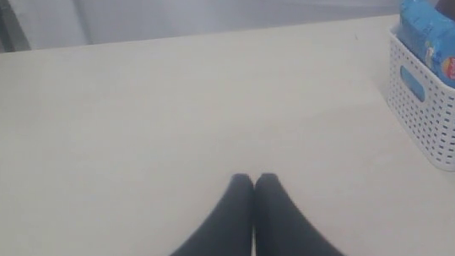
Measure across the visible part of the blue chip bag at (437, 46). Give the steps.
Actual size ~ 3.9 cm
Edge pixels: (426, 65), (453, 22)
Size in pixels = sqrt((453 - 426)**2 + (65 - 22)**2) = 51 px
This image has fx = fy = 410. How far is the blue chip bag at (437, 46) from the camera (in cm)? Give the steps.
Distance from the camera = focal length * actual size / size in pixels = 410 * 3.9 / 51 = 31.4 cm
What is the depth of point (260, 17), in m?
0.977
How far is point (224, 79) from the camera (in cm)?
54.0
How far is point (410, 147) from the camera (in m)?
0.409
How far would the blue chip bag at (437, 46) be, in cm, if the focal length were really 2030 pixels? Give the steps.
Distance from the camera = focal length * actual size / size in pixels = 2030 * 3.9 / 51 = 155.2 cm
